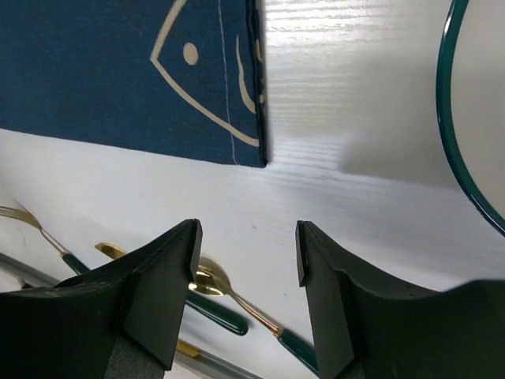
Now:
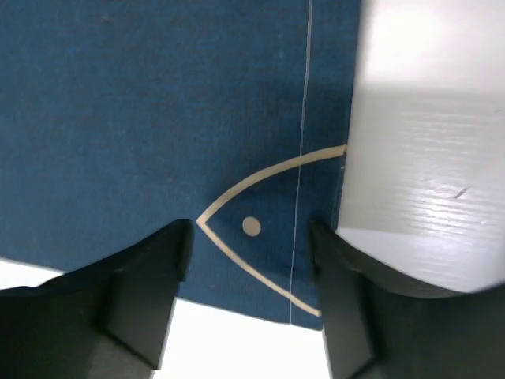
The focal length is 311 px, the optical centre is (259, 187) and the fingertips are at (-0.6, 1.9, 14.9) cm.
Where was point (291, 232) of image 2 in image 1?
[221, 53]
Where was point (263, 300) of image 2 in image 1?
[210, 137]
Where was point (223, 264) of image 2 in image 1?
[175, 102]
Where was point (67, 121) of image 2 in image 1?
out of view
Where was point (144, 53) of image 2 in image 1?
out of view
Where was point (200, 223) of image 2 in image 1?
[153, 59]
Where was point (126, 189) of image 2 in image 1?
[96, 35]
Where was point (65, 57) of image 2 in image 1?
out of view
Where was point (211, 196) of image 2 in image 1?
[157, 26]
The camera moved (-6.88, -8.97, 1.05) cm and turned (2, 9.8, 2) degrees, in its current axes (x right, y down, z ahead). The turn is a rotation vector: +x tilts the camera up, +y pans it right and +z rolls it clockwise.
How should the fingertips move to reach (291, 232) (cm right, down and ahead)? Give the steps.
Same point in image 1: (221, 53)
Lens distortion: small
Corrected for the turn = (221, 53) rotated by (-2, -9.8, -2) degrees = (162, 63)
Shift in y = 63 - 232 = -169 px
Pixels from centre = 63 - 187 = -124 px
Depth = (focal length * move down - pixels from centre * move ahead) / shift = (311 * (-8.97) - (-124) * 1.05) / (-169) = (-2789.67 - (-130.2)) / (-169) = -2659.47 / (-169) = 15.7 cm
Right of the camera = (x - centre x) * depth / focal length = (291 - 259) * 15.7 / 311 = 1.6 cm
Down from the camera = (y - centre y) * depth / focal length = (232 - 187) * 15.7 / 311 = 2.3 cm
Offset = (right, down, depth) - fingertips = (1.6, 2.3, 15.7) - (-0.6, 1.9, 14.9) = (2.2, 0.4, 0.8) cm
Would closing now pinch that exact spot? maybe
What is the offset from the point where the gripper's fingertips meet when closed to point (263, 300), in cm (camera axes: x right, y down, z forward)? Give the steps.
Same point in image 1: (210, 137)
Lens distortion: small
Corrected for the turn = (210, 137) rotated by (-2, -9.8, -2) degrees = (152, 149)
Shift in y = 149 - 300 = -151 px
Pixels from centre = 149 - 187 = -38 px
Depth = (focal length * move down - pixels from centre * move ahead) / shift = (311 * (-8.97) - (-38) * 1.05) / (-151) = (-2789.67 - (-39.9)) / (-151) = -2749.77 / (-151) = 18.2 cm
Right of the camera = (x - centre x) * depth / focal length = (263 - 259) * 18.2 / 311 = 0.2 cm
Down from the camera = (y - centre y) * depth / focal length = (300 - 187) * 18.2 / 311 = 6.6 cm
Offset = (right, down, depth) - fingertips = (0.2, 6.6, 18.2) - (-0.6, 1.9, 14.9) = (0.8, 4.7, 3.3) cm
Would closing now pinch that exact spot? no
